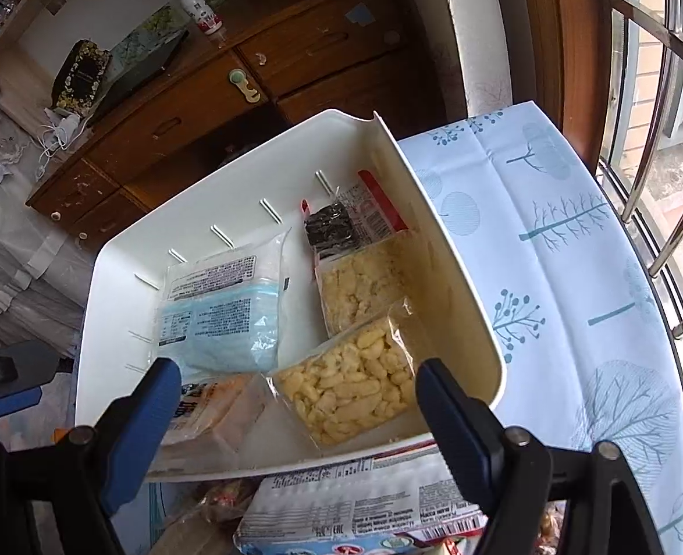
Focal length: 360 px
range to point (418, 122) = 793 mm
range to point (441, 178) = 307 mm
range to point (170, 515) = 245 mm
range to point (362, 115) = 762 mm
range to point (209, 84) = 633 mm
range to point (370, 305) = 244 mm
